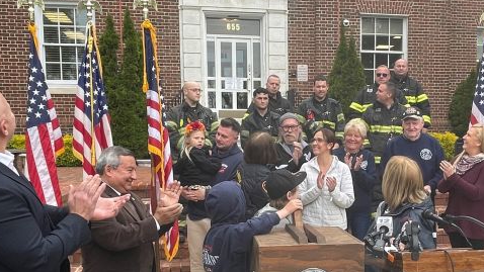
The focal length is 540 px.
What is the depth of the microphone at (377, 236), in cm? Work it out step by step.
Edge pixels: (379, 215), (379, 252)
Actual span across the line of sight ≈ 22.1 cm
Apparent span = 252 − 215 = 37 px
Depth = focal length × actual span / apparent span = 540 × 22.1 / 37 = 322.5 cm
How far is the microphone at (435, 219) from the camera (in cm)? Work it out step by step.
Edge pixels: (422, 212), (451, 225)
Actual span across the line of sight ≈ 17.4 cm
Apparent span = √((451 − 422)² + (225 − 212)²) = 32 px
Depth = focal length × actual span / apparent span = 540 × 17.4 / 32 = 293.6 cm
